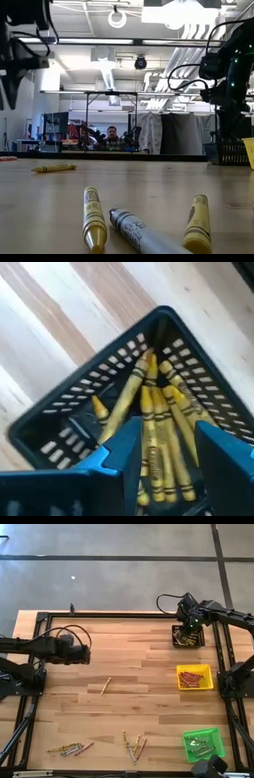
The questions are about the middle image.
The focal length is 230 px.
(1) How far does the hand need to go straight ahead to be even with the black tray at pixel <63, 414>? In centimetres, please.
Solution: 4.5
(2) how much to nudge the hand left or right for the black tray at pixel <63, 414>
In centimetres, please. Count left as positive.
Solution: 7.1
